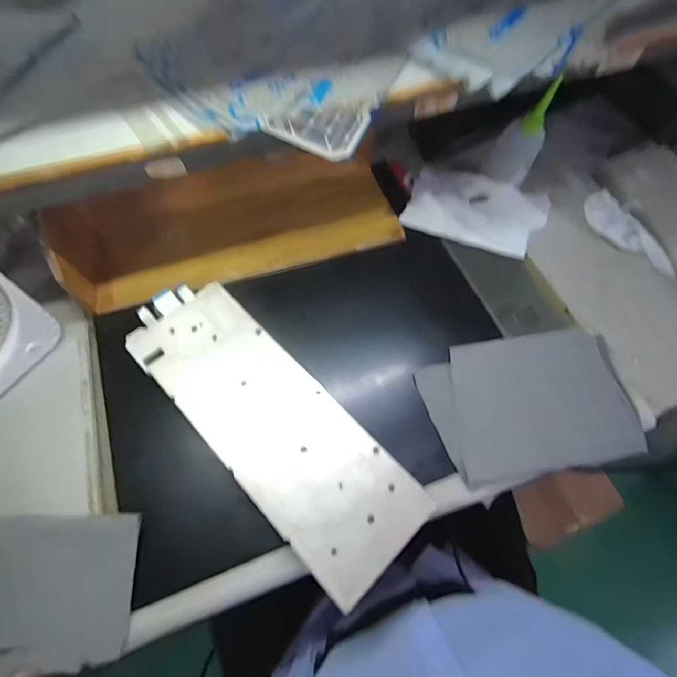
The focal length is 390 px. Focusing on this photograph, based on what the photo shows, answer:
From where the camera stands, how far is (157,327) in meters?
0.452

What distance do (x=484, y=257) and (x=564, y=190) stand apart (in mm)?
219

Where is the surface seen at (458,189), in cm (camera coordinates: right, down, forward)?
(19.6, -24.4, 63.3)

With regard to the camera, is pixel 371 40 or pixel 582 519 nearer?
pixel 371 40

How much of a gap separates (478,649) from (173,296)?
0.464m

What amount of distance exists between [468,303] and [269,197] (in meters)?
0.353

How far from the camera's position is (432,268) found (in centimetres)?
56.1

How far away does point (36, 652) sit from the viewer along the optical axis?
349mm

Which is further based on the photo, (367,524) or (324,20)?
(324,20)

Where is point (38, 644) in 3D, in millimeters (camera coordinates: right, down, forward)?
(-271, 277, 350)

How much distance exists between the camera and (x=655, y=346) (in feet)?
1.702

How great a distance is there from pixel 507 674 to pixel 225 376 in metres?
0.353

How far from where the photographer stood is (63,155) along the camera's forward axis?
0.376 meters

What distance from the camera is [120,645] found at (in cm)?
35.1

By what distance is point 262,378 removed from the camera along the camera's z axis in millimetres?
432

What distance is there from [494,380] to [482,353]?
3.5 cm

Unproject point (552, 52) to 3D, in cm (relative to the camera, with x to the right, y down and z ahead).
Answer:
(21.1, -28.2, 38.1)

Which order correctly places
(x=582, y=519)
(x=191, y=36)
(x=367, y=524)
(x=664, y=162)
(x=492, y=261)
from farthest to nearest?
(x=582, y=519) > (x=664, y=162) > (x=492, y=261) > (x=191, y=36) > (x=367, y=524)

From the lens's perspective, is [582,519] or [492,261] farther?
[582,519]

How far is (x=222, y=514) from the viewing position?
0.405m

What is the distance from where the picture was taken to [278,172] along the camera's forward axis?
2.020 feet

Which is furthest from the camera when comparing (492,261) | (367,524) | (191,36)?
(492,261)

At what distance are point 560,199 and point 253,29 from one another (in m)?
0.513
